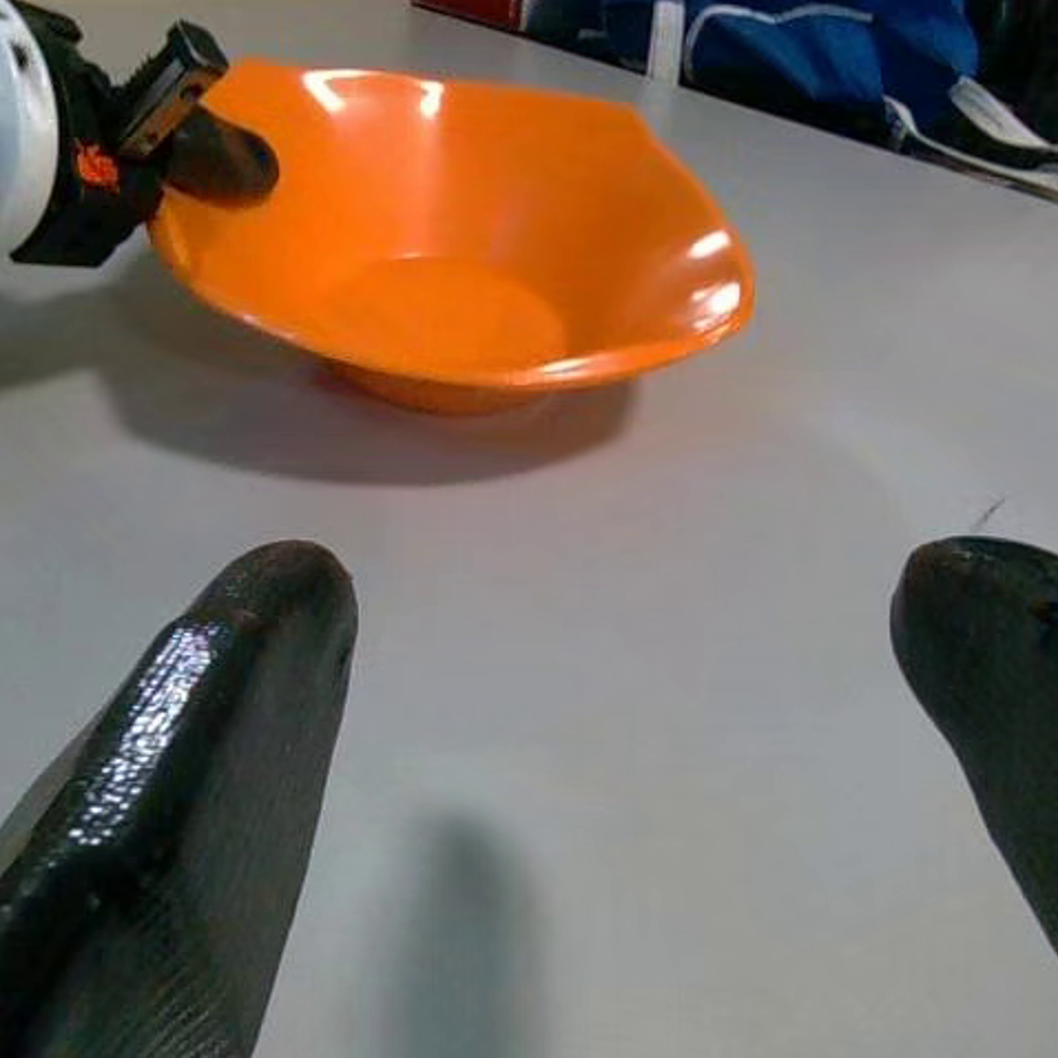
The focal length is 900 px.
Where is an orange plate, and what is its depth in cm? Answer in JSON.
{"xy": [485, 249], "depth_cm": 36.2}
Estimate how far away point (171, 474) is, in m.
0.246
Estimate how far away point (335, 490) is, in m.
0.250
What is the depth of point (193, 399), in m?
0.276
